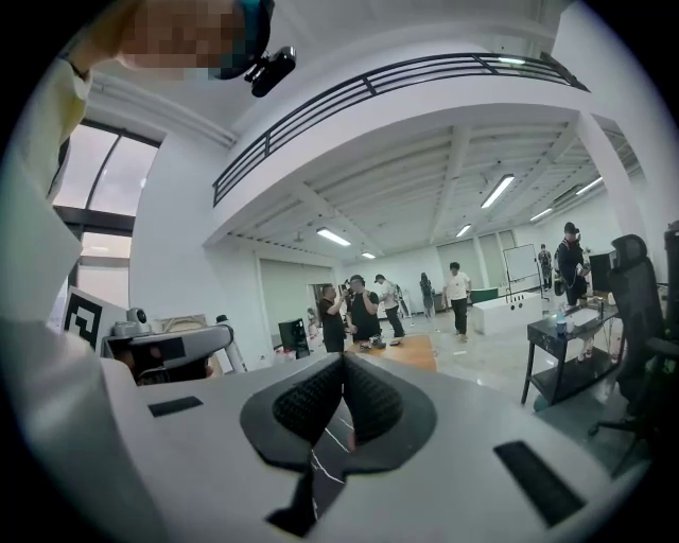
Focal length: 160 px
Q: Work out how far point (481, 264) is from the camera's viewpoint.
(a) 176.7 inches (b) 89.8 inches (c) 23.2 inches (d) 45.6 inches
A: a
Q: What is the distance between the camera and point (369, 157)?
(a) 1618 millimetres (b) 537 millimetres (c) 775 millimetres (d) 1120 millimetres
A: a
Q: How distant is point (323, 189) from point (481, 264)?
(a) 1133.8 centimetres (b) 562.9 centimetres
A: b
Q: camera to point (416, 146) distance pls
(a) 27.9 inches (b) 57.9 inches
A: b
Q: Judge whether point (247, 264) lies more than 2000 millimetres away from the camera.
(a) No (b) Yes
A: b
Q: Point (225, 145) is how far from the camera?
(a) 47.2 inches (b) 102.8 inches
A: b
